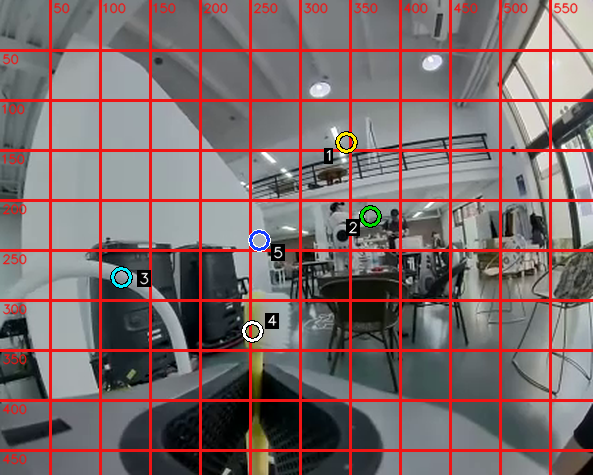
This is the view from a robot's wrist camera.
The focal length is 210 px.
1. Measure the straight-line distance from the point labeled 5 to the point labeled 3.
4.2 m
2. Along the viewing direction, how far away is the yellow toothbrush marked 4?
0.1 m
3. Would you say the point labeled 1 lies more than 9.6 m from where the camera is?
No
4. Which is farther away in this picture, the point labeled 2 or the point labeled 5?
The point labeled 2
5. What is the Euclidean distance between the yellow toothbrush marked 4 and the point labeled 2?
6.1 m
